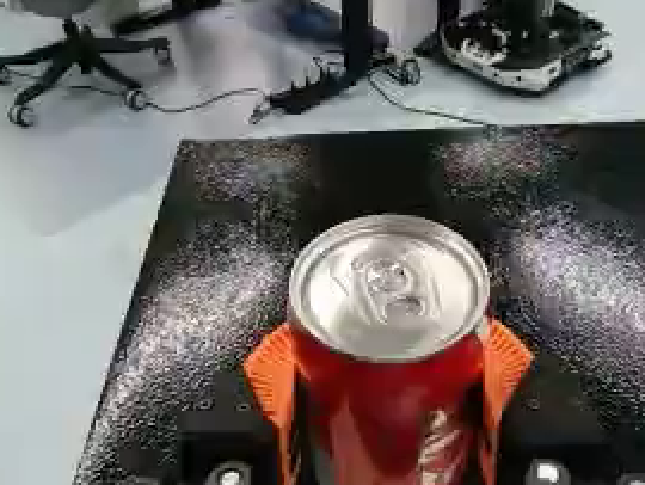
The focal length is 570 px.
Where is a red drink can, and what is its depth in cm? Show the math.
Position in the image: (392, 424)
Opposite edges: (302, 375), (481, 375)
Apparent size = 481 - 302 = 179 px
True size ~ 4.9 cm
Depth = focal length * true size / apparent size = 570 * 4.9 / 179 = 15.6 cm
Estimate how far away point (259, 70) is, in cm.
237.6
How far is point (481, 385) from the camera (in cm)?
16.5
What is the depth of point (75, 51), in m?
2.082
